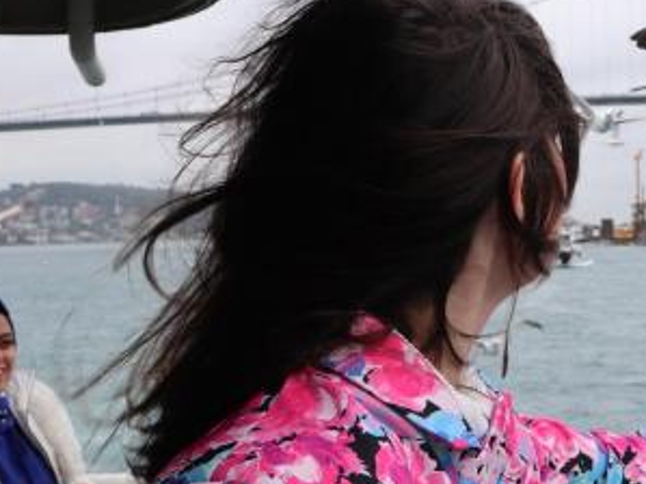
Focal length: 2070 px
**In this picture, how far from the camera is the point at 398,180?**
around 172 centimeters

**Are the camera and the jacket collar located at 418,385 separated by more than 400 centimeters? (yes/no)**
no

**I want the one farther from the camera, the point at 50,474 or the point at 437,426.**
the point at 50,474

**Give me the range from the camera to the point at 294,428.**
around 162 centimeters

